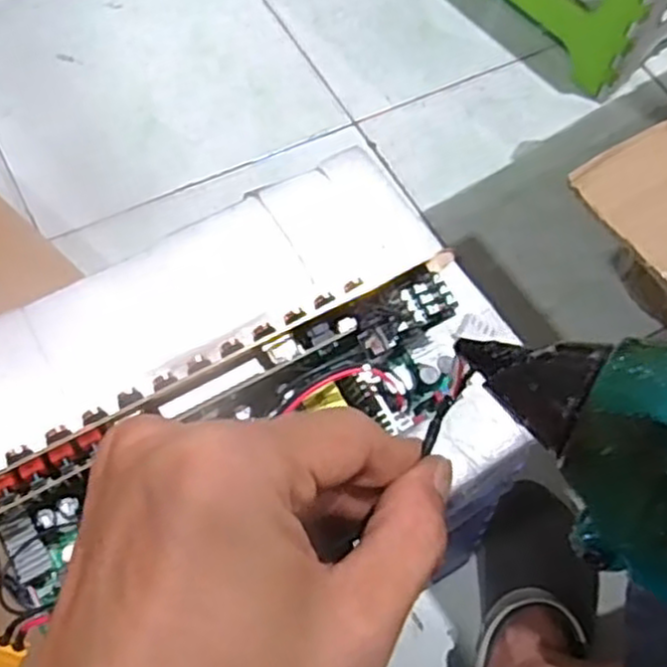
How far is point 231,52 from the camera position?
0.93m

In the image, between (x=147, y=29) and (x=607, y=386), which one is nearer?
(x=607, y=386)

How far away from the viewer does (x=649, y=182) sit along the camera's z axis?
45.5 centimetres

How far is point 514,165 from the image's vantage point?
90.2 cm

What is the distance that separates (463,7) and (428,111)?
0.674 ft

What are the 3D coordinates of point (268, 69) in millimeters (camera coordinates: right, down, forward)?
(-85, -335, 926)

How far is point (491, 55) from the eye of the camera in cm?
97.9

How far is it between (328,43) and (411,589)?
2.934 feet

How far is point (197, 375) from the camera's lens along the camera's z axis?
337 mm

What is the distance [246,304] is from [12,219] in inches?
15.57

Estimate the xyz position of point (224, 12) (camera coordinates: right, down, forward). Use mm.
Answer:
(-146, -422, 957)

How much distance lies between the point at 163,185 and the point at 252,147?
0.391ft

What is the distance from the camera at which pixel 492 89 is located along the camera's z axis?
37.35 inches

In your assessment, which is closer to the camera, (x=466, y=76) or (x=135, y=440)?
(x=135, y=440)

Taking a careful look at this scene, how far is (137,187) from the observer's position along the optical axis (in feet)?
2.71

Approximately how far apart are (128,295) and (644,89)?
82.7cm

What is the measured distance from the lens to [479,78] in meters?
0.96

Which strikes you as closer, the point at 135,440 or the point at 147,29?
the point at 135,440

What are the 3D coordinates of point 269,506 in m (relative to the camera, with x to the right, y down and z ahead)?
(-0.013, 0.034, 0.141)

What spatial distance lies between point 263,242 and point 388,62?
59.0 cm

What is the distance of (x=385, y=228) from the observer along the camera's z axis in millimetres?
447
